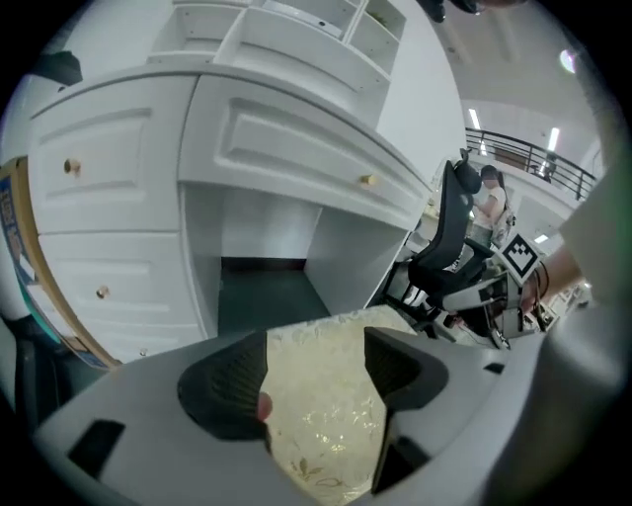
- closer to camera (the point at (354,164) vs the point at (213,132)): The point at (213,132).
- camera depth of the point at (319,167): 8.6 in.
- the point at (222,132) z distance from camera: 5.5 in.
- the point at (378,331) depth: 3.2 in.
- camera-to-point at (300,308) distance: 31.9 in.
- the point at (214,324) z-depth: 18.7 in.
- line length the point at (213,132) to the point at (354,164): 8.8 in.
